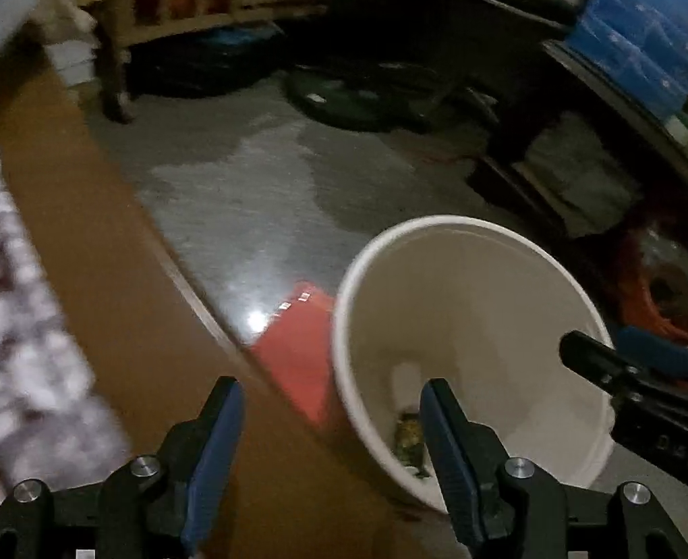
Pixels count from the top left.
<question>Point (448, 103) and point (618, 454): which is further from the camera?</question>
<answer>point (448, 103)</answer>
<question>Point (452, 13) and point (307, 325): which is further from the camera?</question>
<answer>point (452, 13)</answer>
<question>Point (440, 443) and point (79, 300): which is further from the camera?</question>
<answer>point (79, 300)</answer>
